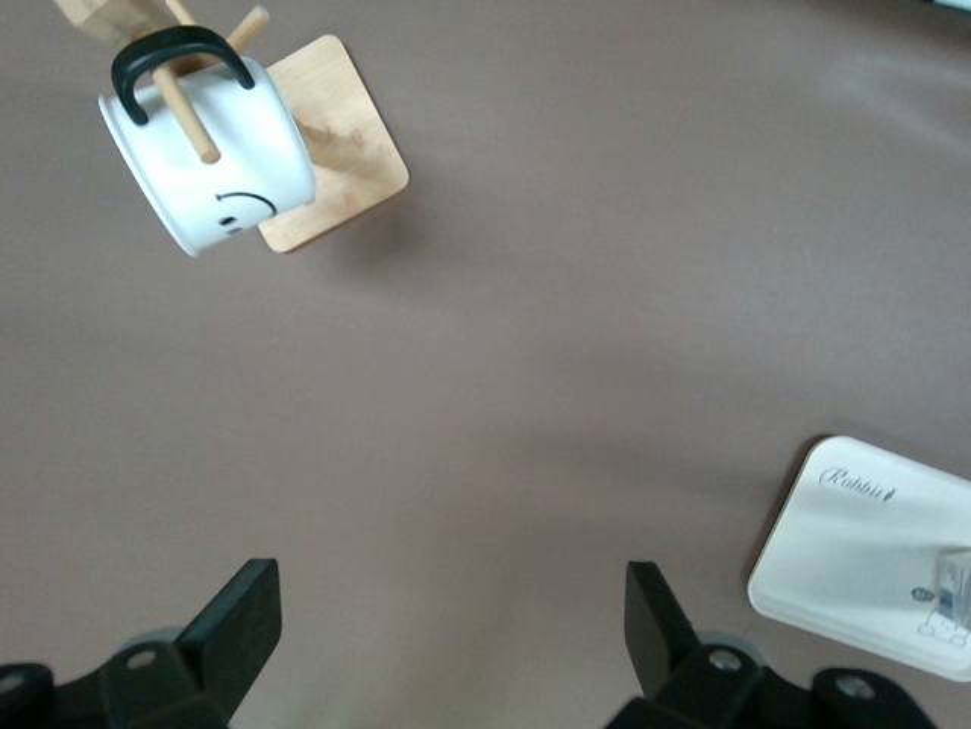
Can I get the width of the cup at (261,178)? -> 3.4 inches
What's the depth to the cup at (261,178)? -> 12.9 inches
